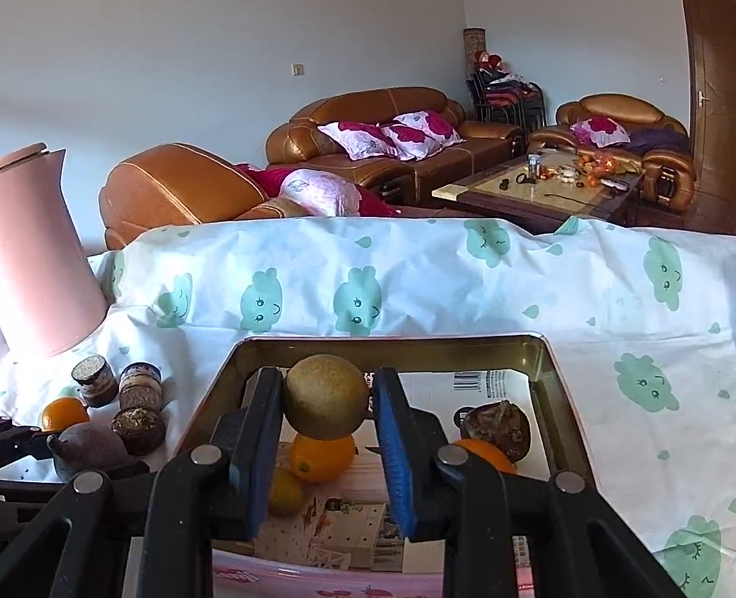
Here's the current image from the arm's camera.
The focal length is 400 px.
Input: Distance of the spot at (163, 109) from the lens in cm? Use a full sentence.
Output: Along the camera's viewing axis, the spot at (163, 109) is 199.2 cm out.
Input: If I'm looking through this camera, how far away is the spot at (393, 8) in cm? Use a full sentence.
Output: The picture puts the spot at (393, 8) at a depth of 299.9 cm.
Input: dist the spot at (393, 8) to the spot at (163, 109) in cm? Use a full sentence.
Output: Going straight from the spot at (393, 8) to the spot at (163, 109) covers 242.6 cm.
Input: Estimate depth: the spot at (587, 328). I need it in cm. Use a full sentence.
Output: The spot at (587, 328) sits 30.0 cm from the camera.
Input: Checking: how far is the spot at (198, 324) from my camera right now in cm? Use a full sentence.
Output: The picture puts the spot at (198, 324) at a depth of 35.9 cm.
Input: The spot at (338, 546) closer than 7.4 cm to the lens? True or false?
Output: false
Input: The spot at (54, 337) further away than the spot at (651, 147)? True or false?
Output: false
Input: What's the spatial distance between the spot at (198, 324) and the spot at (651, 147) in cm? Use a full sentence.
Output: The distance separating the spot at (198, 324) and the spot at (651, 147) is roughly 361.6 cm.
